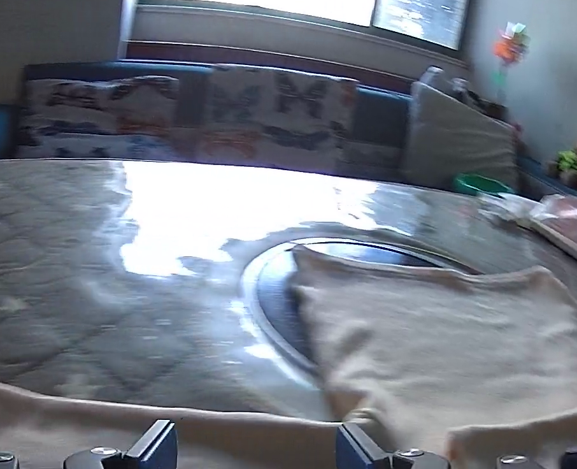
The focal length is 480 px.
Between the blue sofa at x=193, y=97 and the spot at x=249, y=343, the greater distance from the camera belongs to the blue sofa at x=193, y=97.
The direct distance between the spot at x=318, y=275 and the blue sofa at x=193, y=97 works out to one hundred sixty-one centimetres.
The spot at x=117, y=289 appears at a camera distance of thirty-two centimetres.
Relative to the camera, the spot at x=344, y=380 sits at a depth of twenty-five centimetres.
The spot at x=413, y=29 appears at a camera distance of two hundred eighty-four centimetres.
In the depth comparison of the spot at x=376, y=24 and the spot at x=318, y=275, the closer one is the spot at x=318, y=275.
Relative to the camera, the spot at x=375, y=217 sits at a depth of fifty-five centimetres.
